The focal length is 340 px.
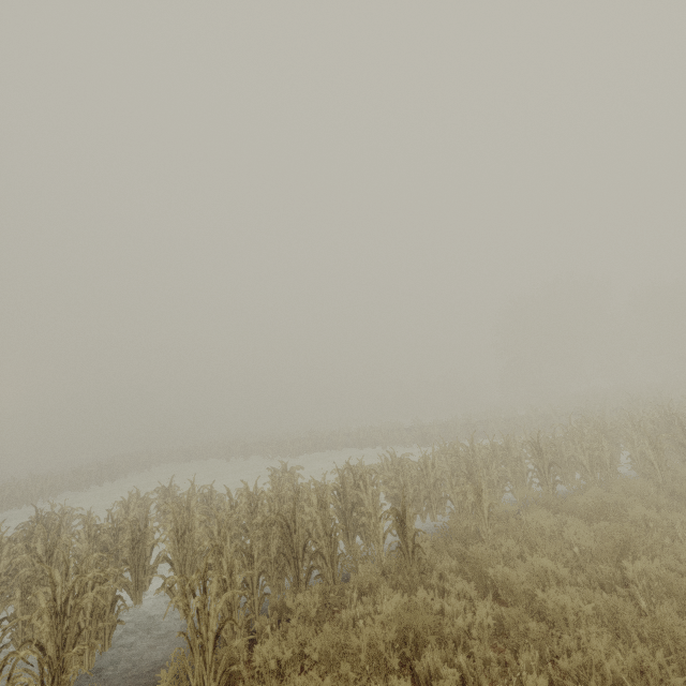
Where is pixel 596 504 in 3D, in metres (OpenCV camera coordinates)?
(5.28, 3.36, 7.15)

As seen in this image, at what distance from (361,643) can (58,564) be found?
6220mm

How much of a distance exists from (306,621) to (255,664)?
3.21ft

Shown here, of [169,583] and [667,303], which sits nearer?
[169,583]

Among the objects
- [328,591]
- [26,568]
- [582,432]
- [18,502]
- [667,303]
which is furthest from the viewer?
[667,303]

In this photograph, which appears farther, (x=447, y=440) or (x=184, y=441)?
(x=184, y=441)

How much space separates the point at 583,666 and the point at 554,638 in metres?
0.31

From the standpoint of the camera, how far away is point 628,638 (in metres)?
4.11

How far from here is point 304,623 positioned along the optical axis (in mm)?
5352

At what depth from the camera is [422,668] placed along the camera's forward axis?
4137 mm

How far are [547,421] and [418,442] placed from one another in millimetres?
8158

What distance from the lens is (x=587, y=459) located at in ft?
31.8

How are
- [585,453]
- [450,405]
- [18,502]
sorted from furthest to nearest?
[450,405]
[18,502]
[585,453]

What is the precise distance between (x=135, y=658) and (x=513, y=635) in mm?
5787

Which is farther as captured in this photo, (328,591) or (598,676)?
(328,591)

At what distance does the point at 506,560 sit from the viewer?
659 centimetres

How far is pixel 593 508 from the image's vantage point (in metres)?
8.02

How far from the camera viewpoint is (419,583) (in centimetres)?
579
